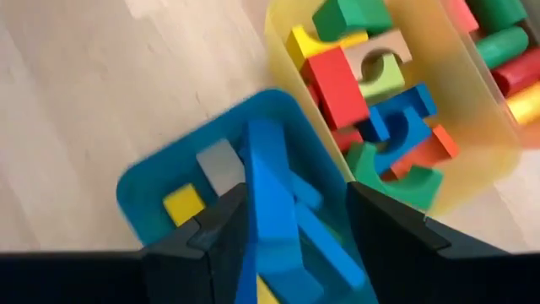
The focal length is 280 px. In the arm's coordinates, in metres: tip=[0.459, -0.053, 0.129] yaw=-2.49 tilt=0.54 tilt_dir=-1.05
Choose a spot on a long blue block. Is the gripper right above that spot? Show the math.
Long blue block: pixel (269, 210)
Going straight down, the gripper lands at: (276, 199)
Gap right in the image ≈ -0.005 m
Gap up in the image ≈ -0.008 m
Image right, in the arm's axes = (cos(yaw), sin(yaw)) = (cos(-2.49), sin(-2.49)) = (-0.795, -0.606)
Image up, in the arm's axes = (-sin(yaw), cos(yaw)) = (0.606, -0.795)
Move = gap right · image right + gap up · image up = -0.005 · (-0.795, -0.606) + (-0.008) · (0.606, -0.795) = (-0.001, 0.009) m
New position = tip + move = (0.459, -0.053) + (-0.001, 0.009) = (0.458, -0.044) m
Length of the move = √((-0.001)² + 0.009²) = 0.009 m
Lined up (within 0.02 m)? 0.009 < 0.02, so yes
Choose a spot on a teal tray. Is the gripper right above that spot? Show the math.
Teal tray: pixel (148, 190)
Going straight down, the gripper lands at: (276, 199)
Gap right in the image ≈ -0.089 m
Gap up in the image ≈ 0.005 m
Image right, in the arm's axes = (cos(yaw), sin(yaw)) = (cos(-2.49), sin(-2.49)) = (-0.795, -0.606)
Image up, in the arm's axes = (-sin(yaw), cos(yaw)) = (0.606, -0.795)
Move = gap right · image right + gap up · image up = -0.089 · (-0.795, -0.606) + 0.005 · (0.606, -0.795) = (0.074, 0.050) m
New position = tip + move = (0.459, -0.053) + (0.074, 0.050) = (0.533, -0.003) m
Length of the move = √(0.074² + 0.050²) = 0.089 m
Lined up (within 0.02 m)? 0.089 ≥ 0.02, so no
